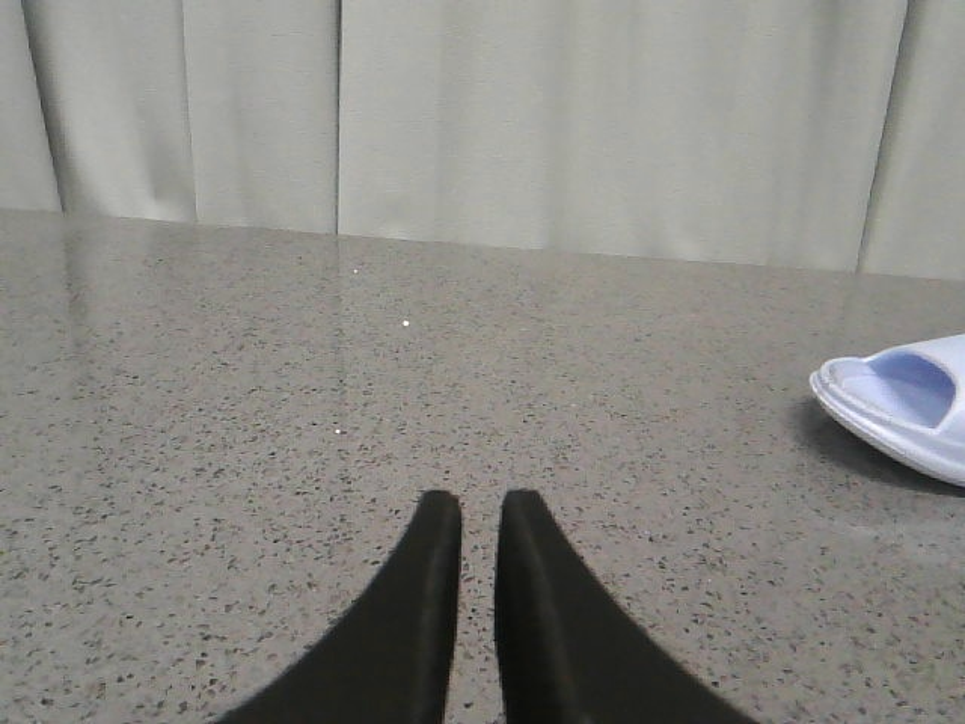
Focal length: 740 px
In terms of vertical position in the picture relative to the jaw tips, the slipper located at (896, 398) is further up.
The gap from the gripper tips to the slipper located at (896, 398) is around 300 millimeters.
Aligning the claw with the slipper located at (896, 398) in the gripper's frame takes 194 millimeters right and 79 millimeters down.
